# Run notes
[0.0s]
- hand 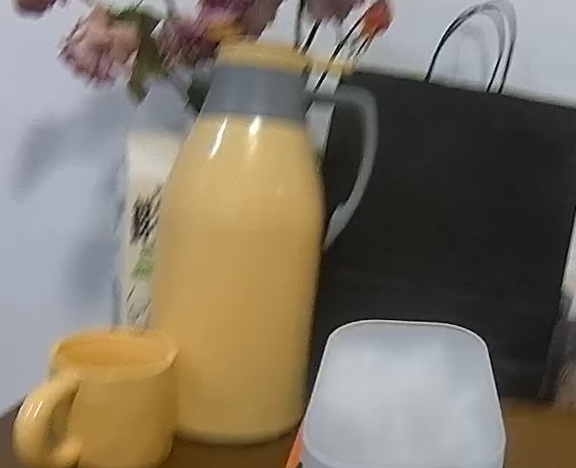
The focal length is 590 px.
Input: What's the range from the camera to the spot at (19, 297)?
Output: 795 mm
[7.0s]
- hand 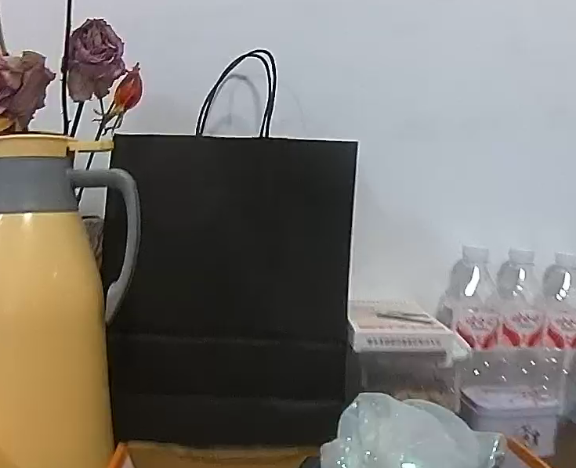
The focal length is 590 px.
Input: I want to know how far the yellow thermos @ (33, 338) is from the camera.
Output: 425 mm
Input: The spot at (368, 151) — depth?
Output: 694 mm
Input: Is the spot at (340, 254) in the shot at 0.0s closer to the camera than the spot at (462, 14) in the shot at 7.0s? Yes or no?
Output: yes
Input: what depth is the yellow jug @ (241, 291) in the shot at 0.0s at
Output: 438 mm
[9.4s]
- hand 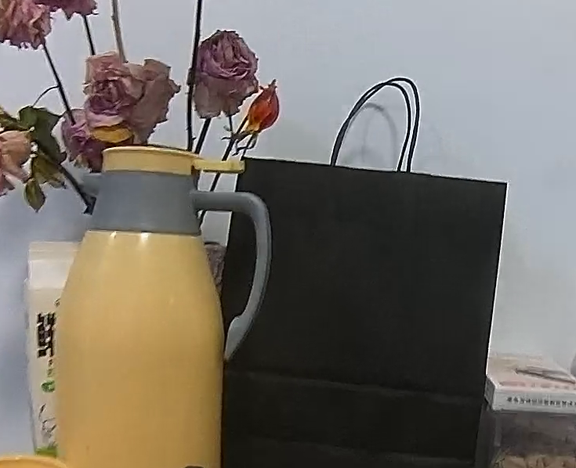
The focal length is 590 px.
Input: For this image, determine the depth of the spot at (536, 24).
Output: 618 mm
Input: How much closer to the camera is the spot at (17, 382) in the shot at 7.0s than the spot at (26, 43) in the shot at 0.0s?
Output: 343 mm
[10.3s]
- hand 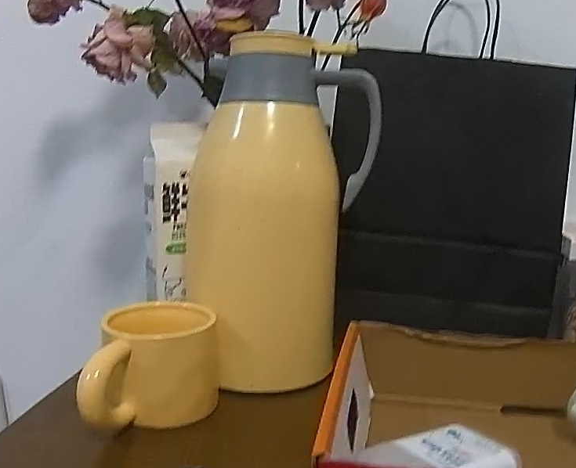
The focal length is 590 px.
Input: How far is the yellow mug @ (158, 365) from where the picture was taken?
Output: 425 mm
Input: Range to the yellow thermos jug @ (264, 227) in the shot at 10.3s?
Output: 485 mm
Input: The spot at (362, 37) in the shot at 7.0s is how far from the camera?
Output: 688 mm
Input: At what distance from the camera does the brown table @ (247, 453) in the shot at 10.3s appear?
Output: 401 mm
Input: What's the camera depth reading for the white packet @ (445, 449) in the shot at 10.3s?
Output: 319 mm
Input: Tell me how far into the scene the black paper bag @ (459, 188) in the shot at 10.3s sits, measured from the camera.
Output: 594 mm
